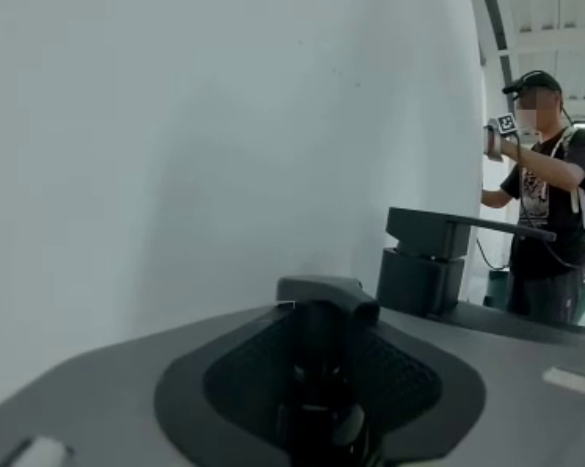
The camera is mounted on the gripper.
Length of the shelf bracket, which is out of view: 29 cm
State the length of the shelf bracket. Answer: 29 cm
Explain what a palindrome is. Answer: A palindrome is a word or phrase that reads the same forwards and backwards.
How much distance separates the camera from the spot @ (428, 257)? Answer: ~0.120 metres
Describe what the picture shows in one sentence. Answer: A wrist-mounted or hand-held camera looks past its dark gripper at a pale curved wall and a black block-shaped fixture with a flat lever, while someone in a cap and dark T-shirt stands at the right.
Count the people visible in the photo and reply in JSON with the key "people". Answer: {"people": 1}
